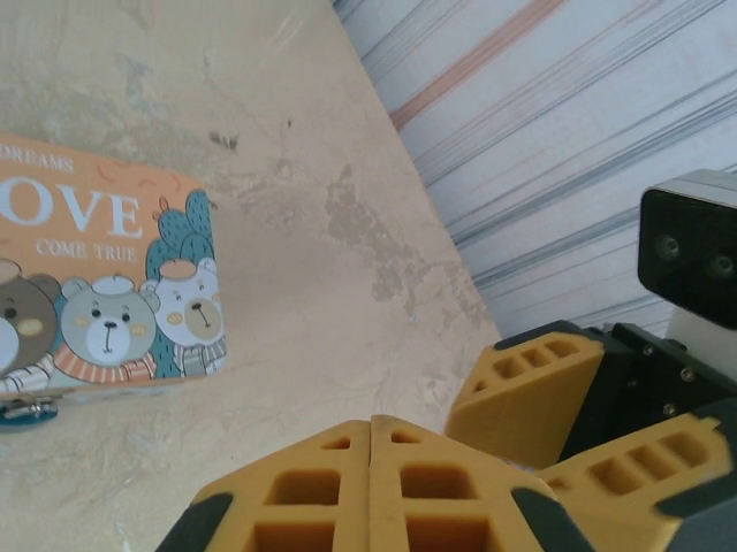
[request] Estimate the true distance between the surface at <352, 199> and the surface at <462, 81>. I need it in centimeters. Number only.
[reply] 28.9
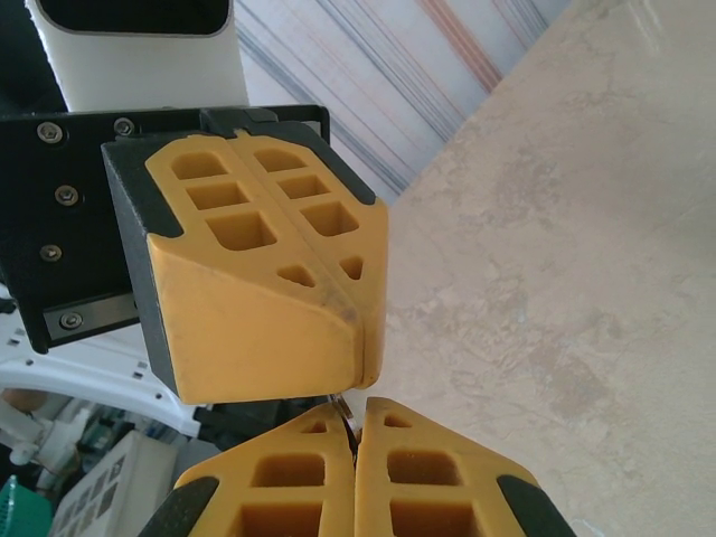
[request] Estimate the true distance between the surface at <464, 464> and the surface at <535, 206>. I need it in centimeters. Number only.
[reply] 43.9
